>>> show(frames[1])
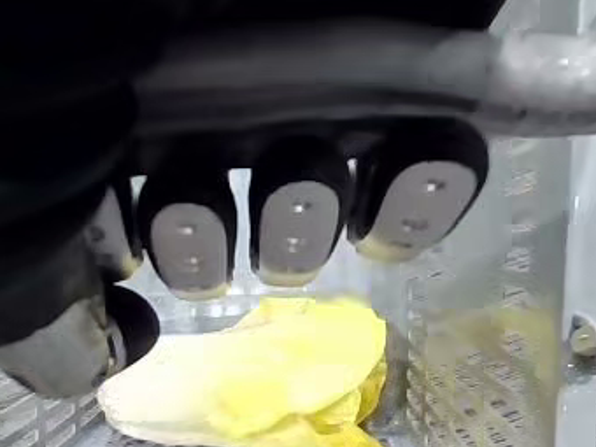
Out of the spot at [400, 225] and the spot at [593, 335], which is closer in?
the spot at [400, 225]
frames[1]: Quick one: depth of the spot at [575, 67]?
7.8 centimeters
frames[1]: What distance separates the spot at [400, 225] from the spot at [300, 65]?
3.7 centimeters
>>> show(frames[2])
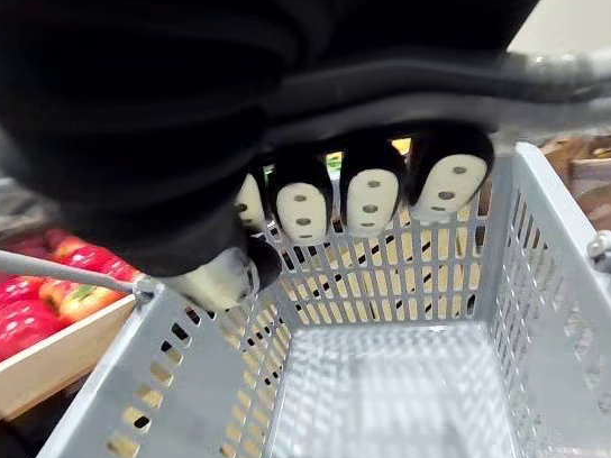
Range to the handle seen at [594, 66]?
6.6 centimeters
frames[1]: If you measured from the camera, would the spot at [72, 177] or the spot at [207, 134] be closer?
the spot at [72, 177]
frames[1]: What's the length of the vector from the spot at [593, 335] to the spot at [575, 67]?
11.9 centimeters
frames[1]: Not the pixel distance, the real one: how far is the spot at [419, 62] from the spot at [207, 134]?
3.0 centimeters
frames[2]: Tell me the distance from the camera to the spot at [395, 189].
8.5 centimeters
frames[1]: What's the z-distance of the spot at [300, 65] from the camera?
7.3 centimeters
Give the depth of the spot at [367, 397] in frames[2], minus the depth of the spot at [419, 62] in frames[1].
24.0 centimeters
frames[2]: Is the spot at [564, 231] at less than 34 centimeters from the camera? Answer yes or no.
yes
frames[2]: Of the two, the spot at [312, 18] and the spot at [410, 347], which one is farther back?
the spot at [410, 347]
